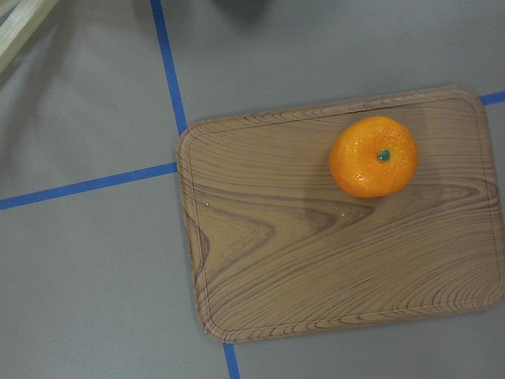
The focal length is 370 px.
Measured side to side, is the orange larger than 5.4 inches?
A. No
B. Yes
A. No
